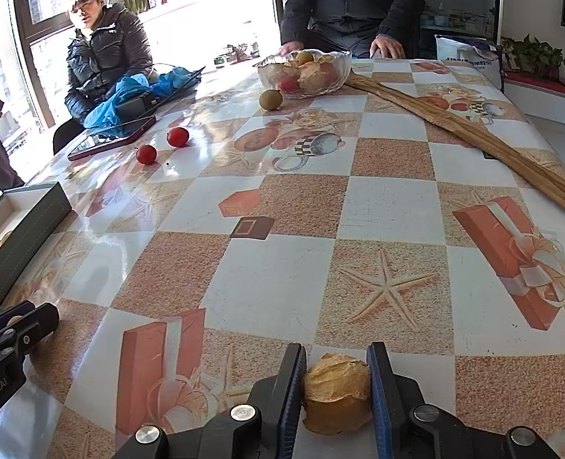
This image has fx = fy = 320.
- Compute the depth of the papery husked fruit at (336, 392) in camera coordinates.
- 8.8 centimetres.
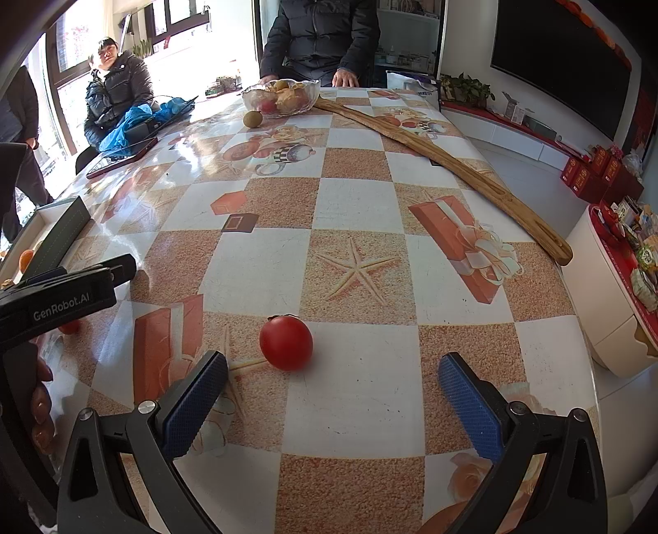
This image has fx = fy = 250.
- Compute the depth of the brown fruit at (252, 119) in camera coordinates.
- 28.1 centimetres.
